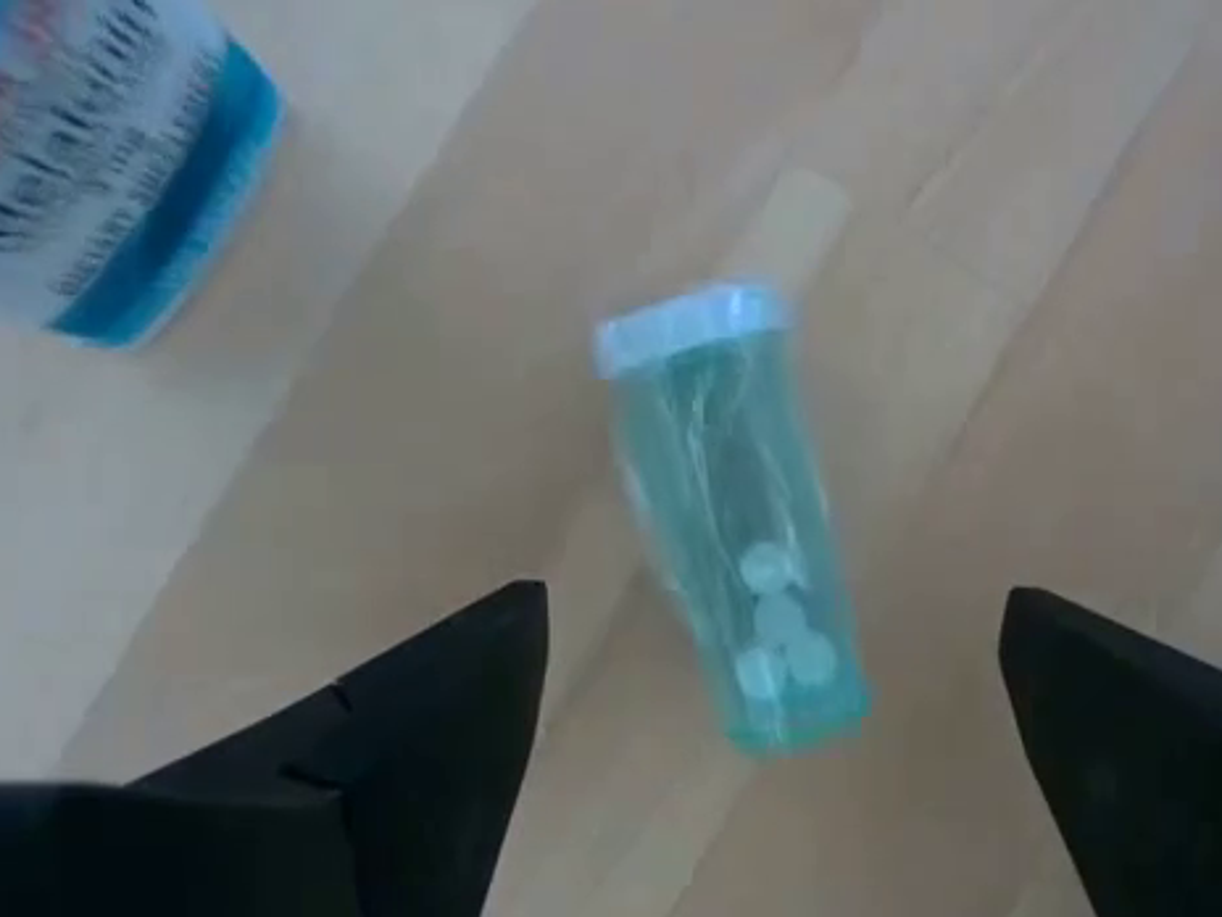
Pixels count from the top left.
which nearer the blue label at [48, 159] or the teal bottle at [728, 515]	blue label
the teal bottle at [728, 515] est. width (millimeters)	28
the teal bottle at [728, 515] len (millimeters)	70
